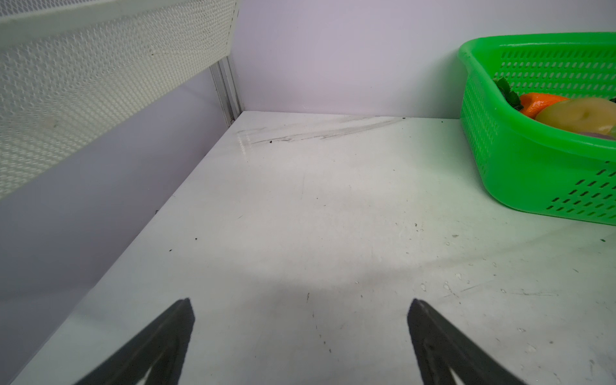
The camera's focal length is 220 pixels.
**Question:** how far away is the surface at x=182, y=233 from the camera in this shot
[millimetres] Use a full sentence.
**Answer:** Measured from the camera, the surface at x=182, y=233 is 240 mm away.

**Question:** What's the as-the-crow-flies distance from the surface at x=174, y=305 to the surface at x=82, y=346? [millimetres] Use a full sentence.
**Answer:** The distance of the surface at x=174, y=305 from the surface at x=82, y=346 is about 165 mm.

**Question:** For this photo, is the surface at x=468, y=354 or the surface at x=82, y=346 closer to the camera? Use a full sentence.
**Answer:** Between the surface at x=82, y=346 and the surface at x=468, y=354, the nearer to the camera turns out to be the surface at x=468, y=354.

